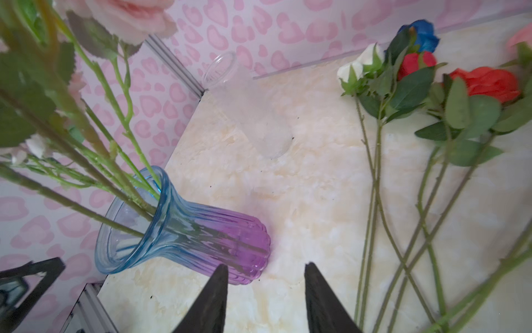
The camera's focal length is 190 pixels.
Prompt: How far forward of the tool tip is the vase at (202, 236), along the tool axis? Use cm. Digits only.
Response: 10

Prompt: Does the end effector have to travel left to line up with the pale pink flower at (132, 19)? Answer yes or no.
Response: yes

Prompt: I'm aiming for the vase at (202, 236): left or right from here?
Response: left

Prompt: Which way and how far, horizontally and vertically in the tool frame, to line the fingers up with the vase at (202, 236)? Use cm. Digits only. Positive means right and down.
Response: (-7, 8)

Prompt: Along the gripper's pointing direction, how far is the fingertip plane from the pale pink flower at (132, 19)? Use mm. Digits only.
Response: 70

